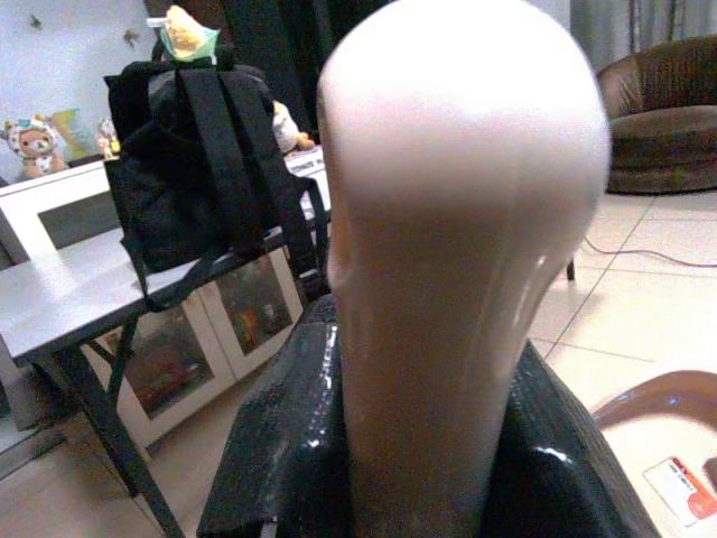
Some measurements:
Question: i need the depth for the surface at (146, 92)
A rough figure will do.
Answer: 60 cm

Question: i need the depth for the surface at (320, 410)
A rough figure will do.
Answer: 6 cm

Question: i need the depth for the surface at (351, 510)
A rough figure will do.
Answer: 6 cm

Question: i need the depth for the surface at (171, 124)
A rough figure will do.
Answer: 60 cm

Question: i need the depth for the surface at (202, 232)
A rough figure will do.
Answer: 66 cm

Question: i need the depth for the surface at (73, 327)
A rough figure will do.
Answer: 56 cm

